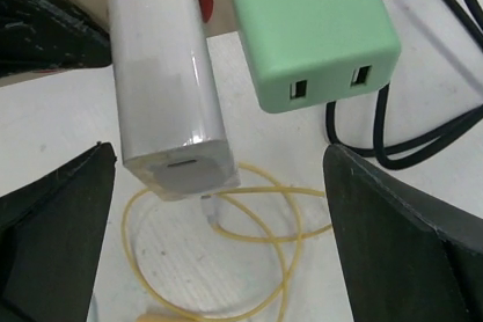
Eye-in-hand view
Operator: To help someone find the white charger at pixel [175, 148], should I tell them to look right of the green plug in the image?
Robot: no
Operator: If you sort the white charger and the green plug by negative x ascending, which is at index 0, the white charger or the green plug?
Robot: the green plug
